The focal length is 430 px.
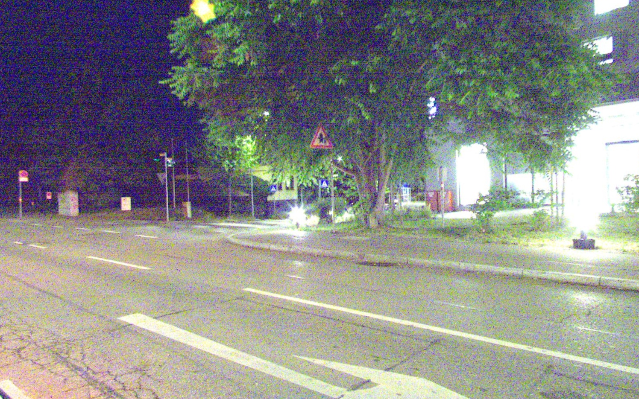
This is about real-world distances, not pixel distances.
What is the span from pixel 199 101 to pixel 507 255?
8.30 meters

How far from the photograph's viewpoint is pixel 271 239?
12289mm

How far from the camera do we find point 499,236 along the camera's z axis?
10583mm

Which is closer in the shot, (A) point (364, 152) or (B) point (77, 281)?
(B) point (77, 281)

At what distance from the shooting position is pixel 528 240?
9.68 m

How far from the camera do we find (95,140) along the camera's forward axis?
100ft

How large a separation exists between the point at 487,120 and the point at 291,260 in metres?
6.92

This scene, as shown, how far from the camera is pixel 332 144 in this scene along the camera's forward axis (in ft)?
40.6

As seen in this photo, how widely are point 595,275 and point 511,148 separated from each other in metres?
4.92

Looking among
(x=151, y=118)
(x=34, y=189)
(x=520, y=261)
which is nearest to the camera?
(x=520, y=261)

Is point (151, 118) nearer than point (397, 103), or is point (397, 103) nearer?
point (397, 103)

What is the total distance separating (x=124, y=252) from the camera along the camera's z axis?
11.3 meters

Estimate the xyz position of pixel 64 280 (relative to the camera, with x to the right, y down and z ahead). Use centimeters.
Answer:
(-439, 136, 764)

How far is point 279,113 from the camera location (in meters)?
14.9

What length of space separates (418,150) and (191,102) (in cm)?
607

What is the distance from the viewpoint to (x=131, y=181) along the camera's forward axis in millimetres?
33237

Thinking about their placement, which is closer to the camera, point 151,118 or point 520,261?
point 520,261

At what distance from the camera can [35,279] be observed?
309 inches

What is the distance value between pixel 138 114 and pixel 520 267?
30299 millimetres

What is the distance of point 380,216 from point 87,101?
25.5 meters

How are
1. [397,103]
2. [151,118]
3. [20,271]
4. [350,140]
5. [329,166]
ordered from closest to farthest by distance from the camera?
1. [20,271]
2. [397,103]
3. [350,140]
4. [329,166]
5. [151,118]

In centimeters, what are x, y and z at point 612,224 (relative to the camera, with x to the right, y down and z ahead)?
(873, 71, 1223)

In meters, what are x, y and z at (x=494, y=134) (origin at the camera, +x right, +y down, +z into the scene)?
(4.76, -1.71, 11.29)
